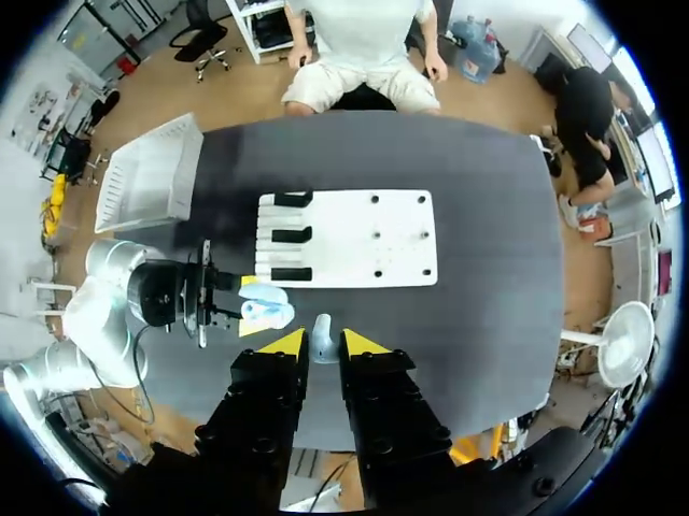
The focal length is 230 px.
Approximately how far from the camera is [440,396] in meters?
0.315

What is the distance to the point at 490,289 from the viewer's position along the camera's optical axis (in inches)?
13.06

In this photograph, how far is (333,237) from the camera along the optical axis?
363mm

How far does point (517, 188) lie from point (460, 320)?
30.4 centimetres

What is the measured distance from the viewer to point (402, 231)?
35.4 centimetres

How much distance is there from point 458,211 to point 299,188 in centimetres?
28.3

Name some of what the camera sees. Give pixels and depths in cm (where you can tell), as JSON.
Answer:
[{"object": "small white earbud", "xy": [321, 332]}, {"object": "case", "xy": [266, 312], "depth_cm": 20.6}]

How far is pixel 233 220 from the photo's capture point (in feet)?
1.287

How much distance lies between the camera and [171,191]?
33.3cm

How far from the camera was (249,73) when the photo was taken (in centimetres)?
137.7

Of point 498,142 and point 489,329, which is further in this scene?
point 498,142

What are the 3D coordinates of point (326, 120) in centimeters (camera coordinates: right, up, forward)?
(-1.0, 26.0, 40.4)

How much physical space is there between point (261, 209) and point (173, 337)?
1.081ft

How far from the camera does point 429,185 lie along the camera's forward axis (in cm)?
36.6

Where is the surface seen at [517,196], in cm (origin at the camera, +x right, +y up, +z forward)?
(38.4, 11.3, 34.7)

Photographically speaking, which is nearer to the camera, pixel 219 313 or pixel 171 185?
pixel 219 313

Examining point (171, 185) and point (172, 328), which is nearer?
point (171, 185)

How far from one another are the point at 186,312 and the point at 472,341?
1.437ft
